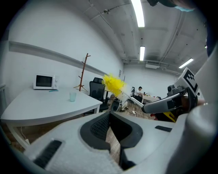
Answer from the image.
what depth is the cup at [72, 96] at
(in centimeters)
Around 47.4 centimeters.
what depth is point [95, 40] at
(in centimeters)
Around 138.6 centimeters.
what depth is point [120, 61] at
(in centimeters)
Around 343.6 centimeters.
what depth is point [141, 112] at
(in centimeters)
Around 201.0 centimeters.
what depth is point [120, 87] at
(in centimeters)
Around 15.4 centimeters.
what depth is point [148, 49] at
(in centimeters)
Around 197.8 centimeters.
